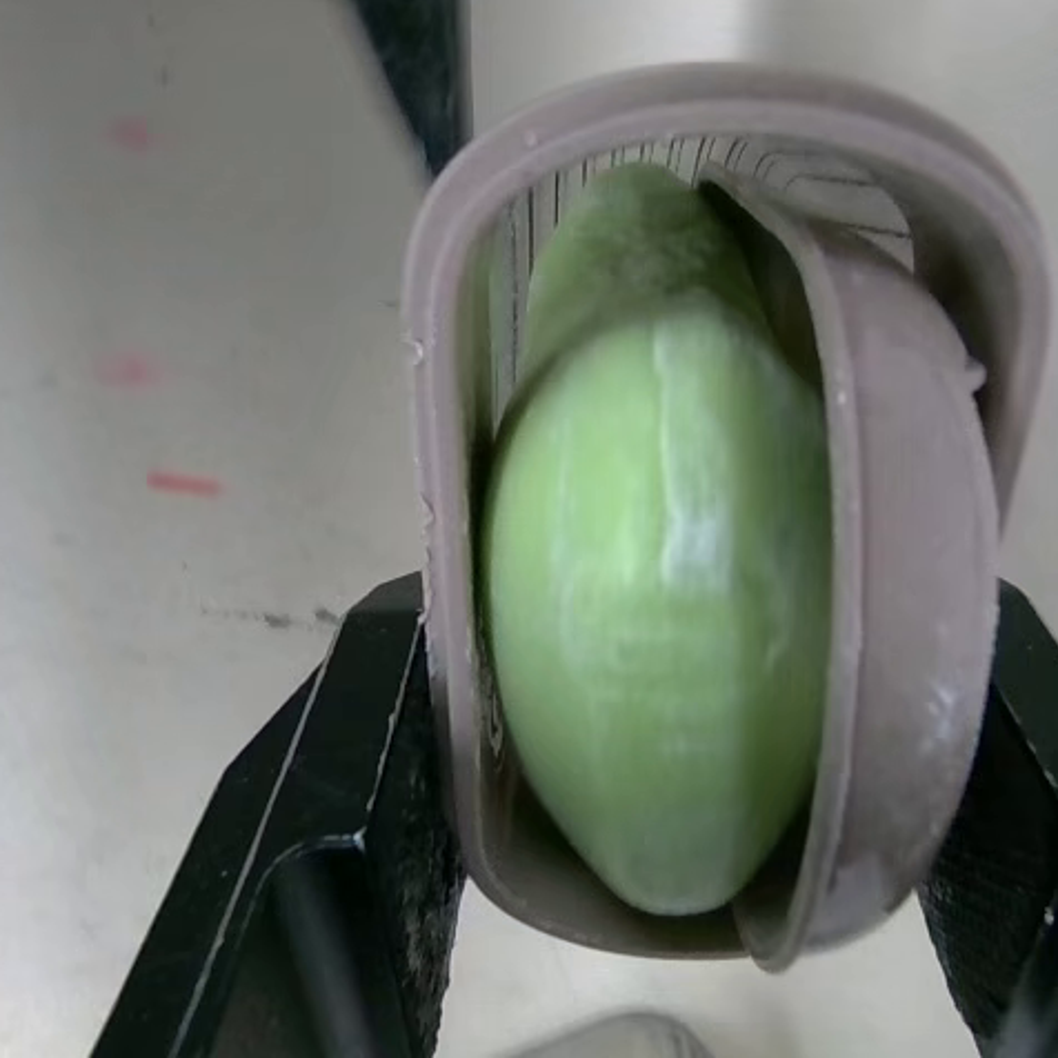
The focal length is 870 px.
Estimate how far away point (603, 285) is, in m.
0.065
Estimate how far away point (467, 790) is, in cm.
6.6
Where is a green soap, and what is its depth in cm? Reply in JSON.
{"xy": [654, 530], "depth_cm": 5.5}
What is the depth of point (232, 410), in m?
0.136
